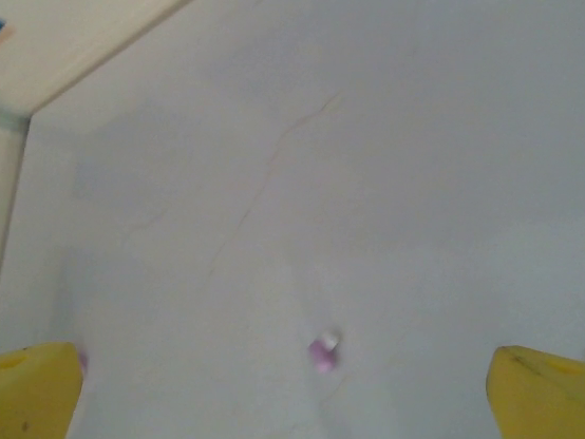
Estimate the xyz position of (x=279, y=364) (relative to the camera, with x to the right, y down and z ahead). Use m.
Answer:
(-0.010, 0.112, 0.320)

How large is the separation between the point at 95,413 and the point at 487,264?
433 millimetres

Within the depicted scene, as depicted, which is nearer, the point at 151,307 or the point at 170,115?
the point at 151,307

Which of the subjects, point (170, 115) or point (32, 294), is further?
point (32, 294)

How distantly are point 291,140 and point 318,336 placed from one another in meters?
0.166

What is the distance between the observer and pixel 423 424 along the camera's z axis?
250mm

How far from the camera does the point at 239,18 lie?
449 mm

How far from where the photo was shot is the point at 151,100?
1.713 feet

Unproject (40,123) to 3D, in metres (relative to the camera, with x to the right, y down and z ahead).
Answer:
(-0.474, -0.180, 0.752)

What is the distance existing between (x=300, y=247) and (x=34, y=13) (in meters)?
0.534

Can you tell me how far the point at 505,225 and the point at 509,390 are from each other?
0.596 ft

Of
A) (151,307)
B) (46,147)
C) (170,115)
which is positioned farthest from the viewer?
(46,147)

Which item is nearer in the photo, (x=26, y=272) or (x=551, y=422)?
(x=551, y=422)

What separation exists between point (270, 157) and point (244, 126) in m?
0.055

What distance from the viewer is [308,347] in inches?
12.08

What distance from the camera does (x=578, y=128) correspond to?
237 mm

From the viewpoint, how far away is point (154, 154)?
0.491 meters

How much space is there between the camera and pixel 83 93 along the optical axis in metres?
0.659

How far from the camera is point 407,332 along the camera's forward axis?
26.8cm

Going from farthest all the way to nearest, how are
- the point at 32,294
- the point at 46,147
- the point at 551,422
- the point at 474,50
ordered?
1. the point at 46,147
2. the point at 32,294
3. the point at 474,50
4. the point at 551,422

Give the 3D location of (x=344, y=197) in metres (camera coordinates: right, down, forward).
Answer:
(0.040, -0.017, 0.318)

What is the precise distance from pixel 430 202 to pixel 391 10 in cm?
16.6

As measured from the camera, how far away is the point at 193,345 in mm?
381
